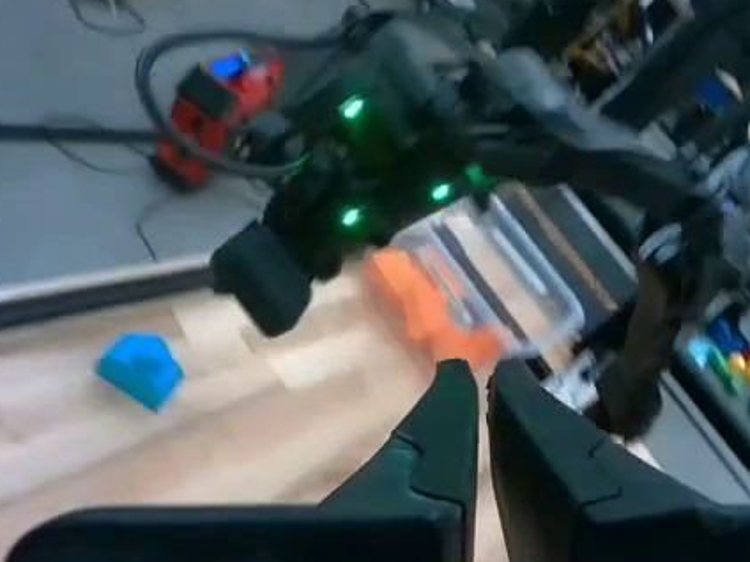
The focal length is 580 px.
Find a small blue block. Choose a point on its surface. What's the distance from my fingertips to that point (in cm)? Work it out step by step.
Where the fingertips would meet: pixel (484, 386), depth ≈ 11.0 cm
Small blue block: pixel (137, 366), depth ≈ 47.1 cm
Forward = object depth − fingertip depth = 47.1 − 11.0 = 36.1 cm
Right of the fingertips ≈ -25.3 cm
Down from the fingertips ≈ 4.7 cm
Total distance = √(forward² + right² + down²) = √(36.1² + (-25.3)² + 4.7²) = 44.3 cm
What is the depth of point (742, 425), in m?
1.014
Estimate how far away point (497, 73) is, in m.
0.349
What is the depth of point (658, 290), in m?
0.522
